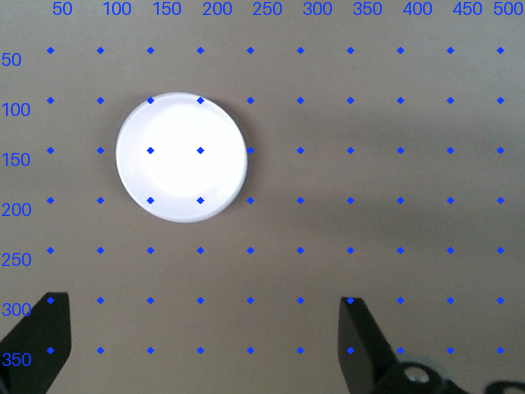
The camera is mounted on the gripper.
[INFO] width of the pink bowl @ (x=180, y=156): 12.5 centimeters
